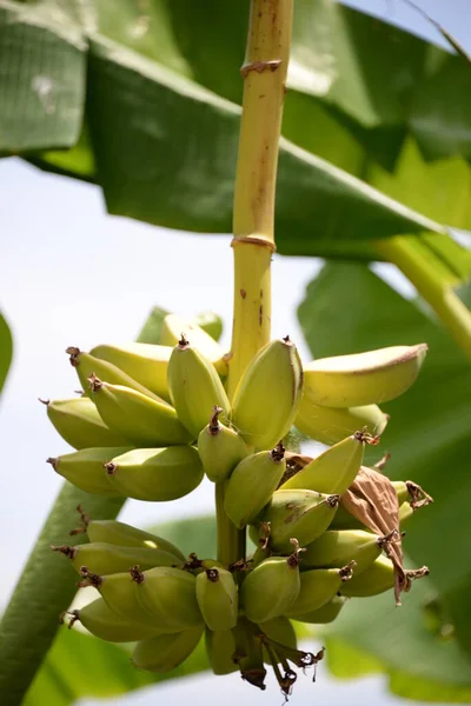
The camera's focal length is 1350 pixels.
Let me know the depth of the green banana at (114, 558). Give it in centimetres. Close to 124.0 cm.
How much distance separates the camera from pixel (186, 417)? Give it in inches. It's 49.6 in away.
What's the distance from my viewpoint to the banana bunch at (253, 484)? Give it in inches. 47.2 in, roughly.
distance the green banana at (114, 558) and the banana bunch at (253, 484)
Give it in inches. About 6.0 in, straight-line.
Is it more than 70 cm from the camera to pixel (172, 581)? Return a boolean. True
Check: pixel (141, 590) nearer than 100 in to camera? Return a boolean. True
